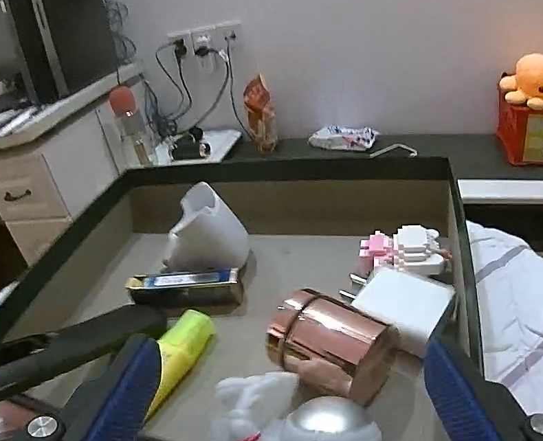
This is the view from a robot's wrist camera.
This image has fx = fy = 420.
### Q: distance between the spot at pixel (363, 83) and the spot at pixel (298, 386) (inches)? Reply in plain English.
The spot at pixel (298, 386) lies at a distance from the spot at pixel (363, 83) of about 43.5 in.

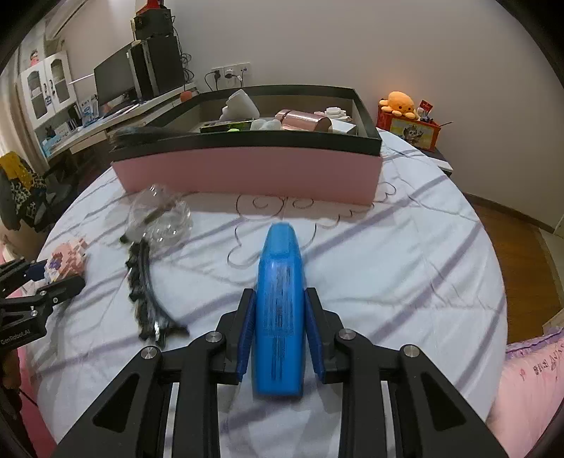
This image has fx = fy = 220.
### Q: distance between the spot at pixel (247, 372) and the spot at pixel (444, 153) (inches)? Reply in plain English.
The spot at pixel (444, 153) lies at a distance from the spot at pixel (247, 372) of about 61.9 in.

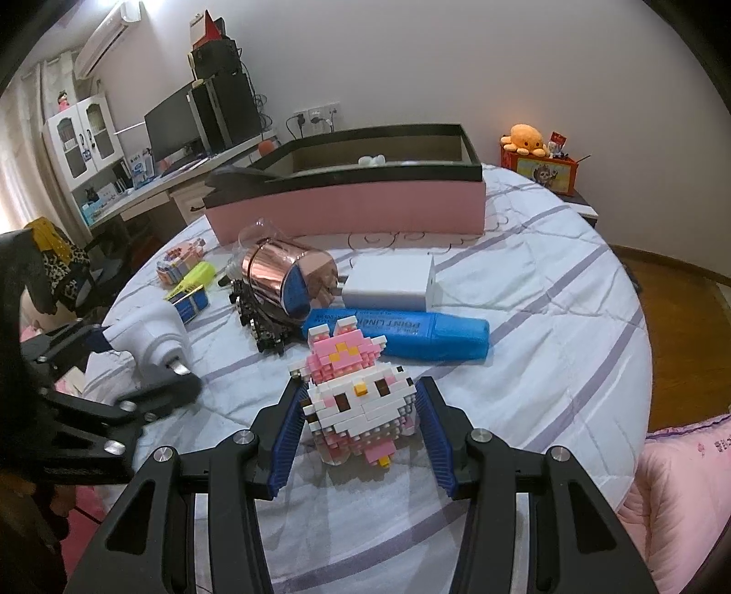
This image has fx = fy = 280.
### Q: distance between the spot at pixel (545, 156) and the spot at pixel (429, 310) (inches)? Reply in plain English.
The spot at pixel (429, 310) lies at a distance from the spot at pixel (545, 156) of about 44.5 in.

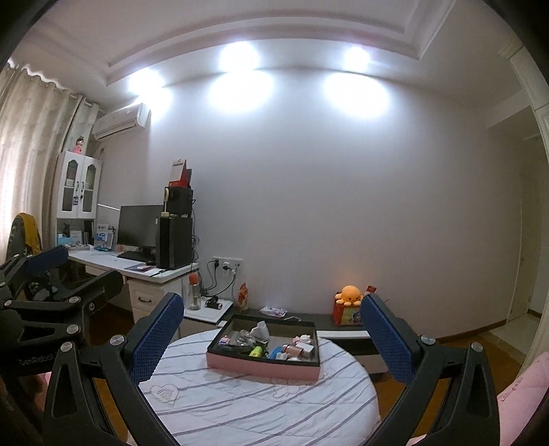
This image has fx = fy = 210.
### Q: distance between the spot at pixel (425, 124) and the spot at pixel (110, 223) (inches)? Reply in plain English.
The spot at pixel (110, 223) lies at a distance from the spot at pixel (425, 124) of about 129.4 in.

